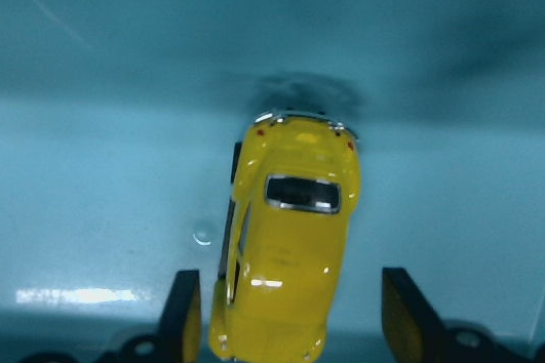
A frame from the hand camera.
(1) Determine the axial distance between the fingertips and the car at (297,179). Report lengths in cm.
Solution: approximately 0.6 cm
(2) If the end effector should aim straight at the car at (297,179), what in-plane move is needed? Report lengths in cm.
Solution: 0.3 cm right and 3.7 cm up
